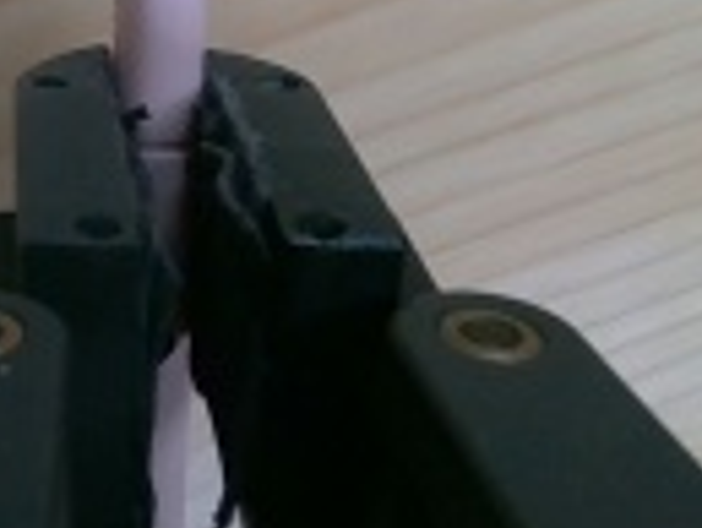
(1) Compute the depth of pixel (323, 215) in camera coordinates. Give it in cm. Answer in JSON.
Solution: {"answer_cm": 8.3}
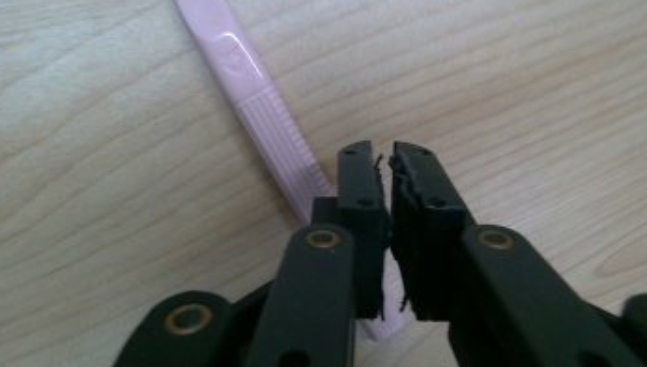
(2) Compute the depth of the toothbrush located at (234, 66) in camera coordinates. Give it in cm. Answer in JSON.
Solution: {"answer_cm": 10.5}
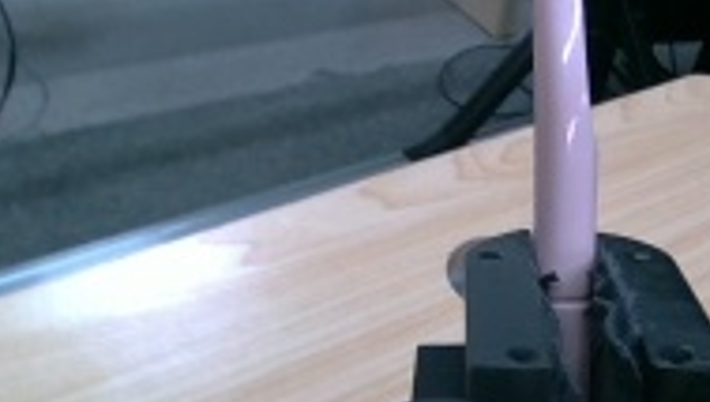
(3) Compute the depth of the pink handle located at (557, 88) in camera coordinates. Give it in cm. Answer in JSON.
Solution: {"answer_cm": 9.9}
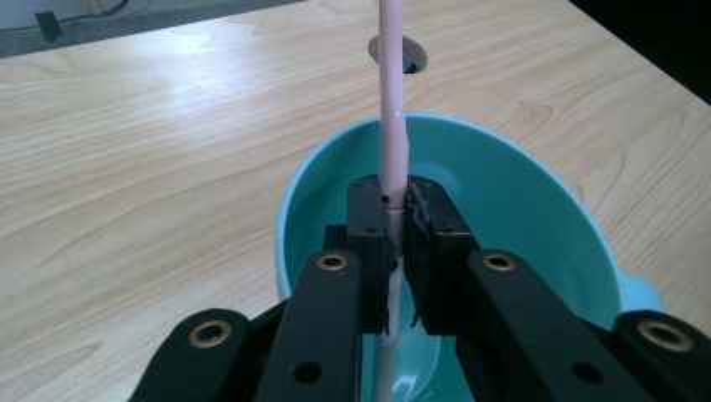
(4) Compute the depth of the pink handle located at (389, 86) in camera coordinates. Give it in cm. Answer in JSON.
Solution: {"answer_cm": 10.0}
